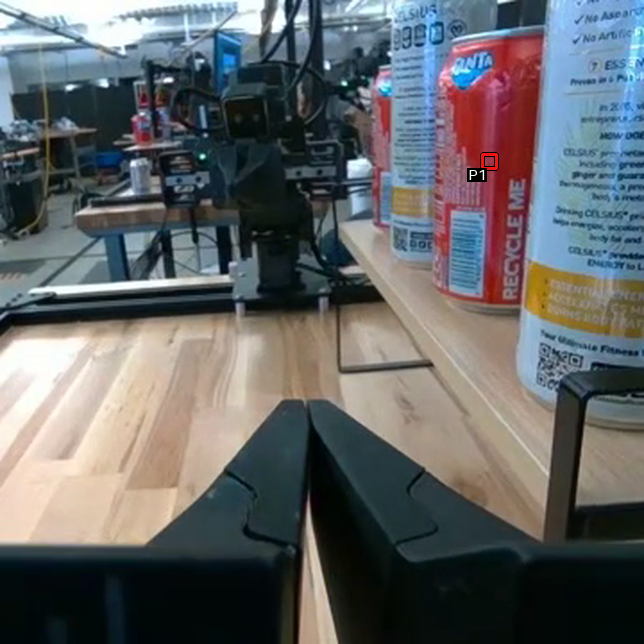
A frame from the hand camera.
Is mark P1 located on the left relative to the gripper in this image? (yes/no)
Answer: No.
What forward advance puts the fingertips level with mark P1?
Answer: 16.0 centimeters.
